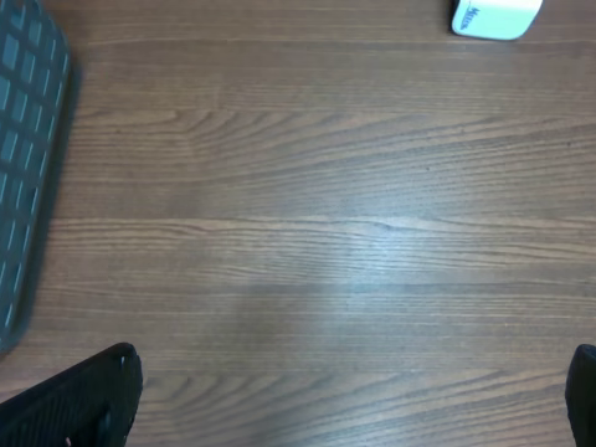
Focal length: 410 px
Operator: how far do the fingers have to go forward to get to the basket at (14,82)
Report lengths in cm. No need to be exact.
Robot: 28
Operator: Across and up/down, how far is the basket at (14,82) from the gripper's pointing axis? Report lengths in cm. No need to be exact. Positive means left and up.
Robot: [+28, +3]
